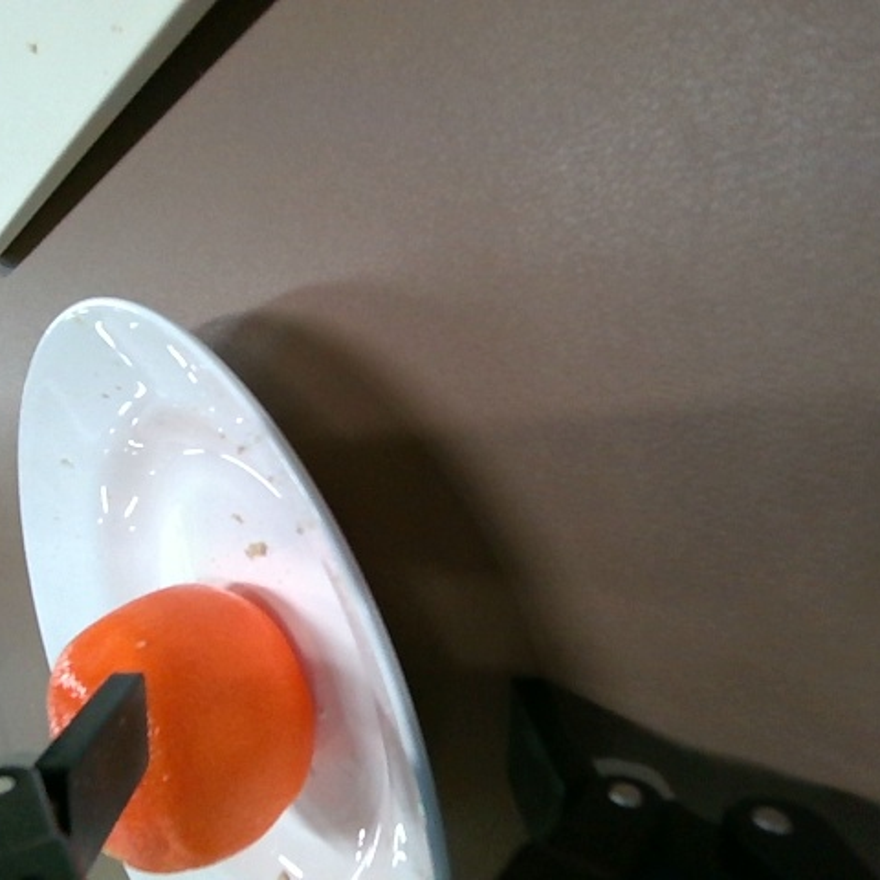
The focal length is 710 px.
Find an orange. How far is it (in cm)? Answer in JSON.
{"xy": [211, 725], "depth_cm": 17.0}
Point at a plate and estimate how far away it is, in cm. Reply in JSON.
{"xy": [156, 477], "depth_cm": 23.6}
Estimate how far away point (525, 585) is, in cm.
14.2
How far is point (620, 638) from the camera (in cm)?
12.9
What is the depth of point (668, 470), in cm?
11.6
